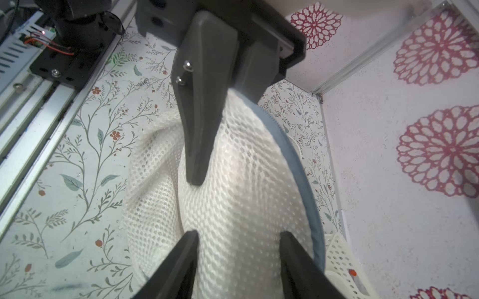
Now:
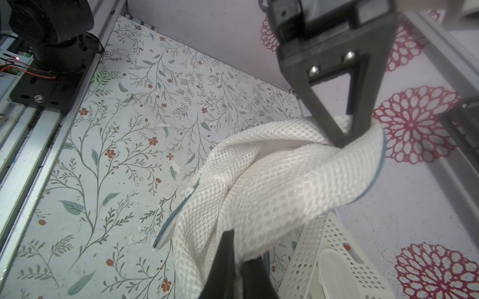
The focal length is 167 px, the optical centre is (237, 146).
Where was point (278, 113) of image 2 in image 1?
[296, 115]
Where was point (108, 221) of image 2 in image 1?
[103, 201]
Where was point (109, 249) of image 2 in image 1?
[100, 230]
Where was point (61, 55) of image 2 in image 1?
[79, 32]
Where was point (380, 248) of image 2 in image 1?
[392, 282]
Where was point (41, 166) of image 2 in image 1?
[49, 138]
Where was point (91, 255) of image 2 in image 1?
[82, 232]
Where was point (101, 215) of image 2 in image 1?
[98, 195]
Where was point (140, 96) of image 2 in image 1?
[154, 82]
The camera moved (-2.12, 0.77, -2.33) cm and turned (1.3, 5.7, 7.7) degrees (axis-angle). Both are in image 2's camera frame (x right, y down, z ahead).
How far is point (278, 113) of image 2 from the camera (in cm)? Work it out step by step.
Match in image 1: (296, 115)
Lens distortion: small
Without the rotation = (296, 115) rotated by (-1.3, -5.7, -7.7) degrees = (274, 113)
Parallax in x = 274 − 278 = -4 px, too small to triangulate
Depth by eye ≈ 66.6 cm
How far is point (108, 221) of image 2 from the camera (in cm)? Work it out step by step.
Match in image 1: (103, 201)
Lens distortion: small, but non-square pixels can throw off triangulation
Depth by eye ≈ 27.1 cm
